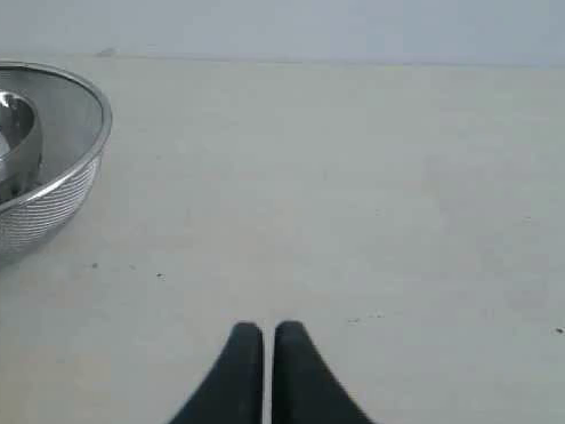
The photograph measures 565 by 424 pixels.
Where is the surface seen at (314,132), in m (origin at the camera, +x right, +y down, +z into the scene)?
(0.031, -0.078, 0.552)

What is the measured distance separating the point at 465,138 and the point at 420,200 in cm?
12.1

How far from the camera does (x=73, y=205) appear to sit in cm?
37.1

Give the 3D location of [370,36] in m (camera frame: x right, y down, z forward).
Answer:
(0.101, -0.203, 0.653)

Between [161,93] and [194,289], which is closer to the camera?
[194,289]

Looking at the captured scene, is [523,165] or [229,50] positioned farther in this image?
[229,50]

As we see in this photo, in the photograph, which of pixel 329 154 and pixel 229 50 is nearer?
pixel 329 154

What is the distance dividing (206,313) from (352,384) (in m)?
0.101

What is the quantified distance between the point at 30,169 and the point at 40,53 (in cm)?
34.8

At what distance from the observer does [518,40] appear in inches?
25.74

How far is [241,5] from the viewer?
24.83 inches

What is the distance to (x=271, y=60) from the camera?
2.216 feet

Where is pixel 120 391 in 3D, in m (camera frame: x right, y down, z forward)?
(-0.089, 0.098, 0.309)

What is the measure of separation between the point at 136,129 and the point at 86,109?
12.0 cm

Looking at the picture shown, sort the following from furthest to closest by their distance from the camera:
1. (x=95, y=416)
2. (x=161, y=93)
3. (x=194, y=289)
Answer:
(x=161, y=93), (x=194, y=289), (x=95, y=416)

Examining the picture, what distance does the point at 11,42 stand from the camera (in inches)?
26.20

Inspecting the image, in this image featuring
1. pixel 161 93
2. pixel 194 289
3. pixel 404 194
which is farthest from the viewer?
pixel 161 93

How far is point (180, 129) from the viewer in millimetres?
548

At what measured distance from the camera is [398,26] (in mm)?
645

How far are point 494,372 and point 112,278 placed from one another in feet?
0.810

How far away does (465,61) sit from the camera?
26.47 inches

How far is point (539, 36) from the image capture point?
0.650 m

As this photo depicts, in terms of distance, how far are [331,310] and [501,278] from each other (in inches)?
4.84
